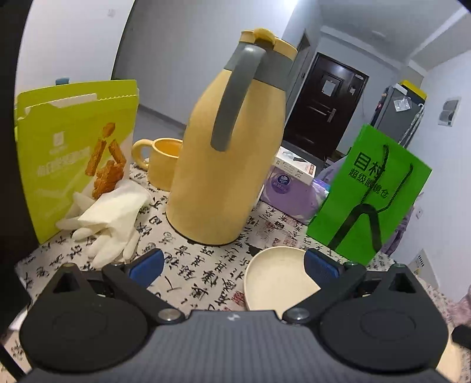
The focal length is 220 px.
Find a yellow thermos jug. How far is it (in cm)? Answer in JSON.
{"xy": [226, 176], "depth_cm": 28.6}
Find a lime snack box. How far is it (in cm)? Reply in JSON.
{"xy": [73, 159], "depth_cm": 23.2}
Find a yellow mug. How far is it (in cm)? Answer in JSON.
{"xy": [162, 162], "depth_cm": 40.0}
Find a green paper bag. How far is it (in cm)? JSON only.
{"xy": [367, 194], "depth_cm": 38.9}
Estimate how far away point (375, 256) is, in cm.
50.2
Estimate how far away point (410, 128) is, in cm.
212.0
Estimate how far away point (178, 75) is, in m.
2.772
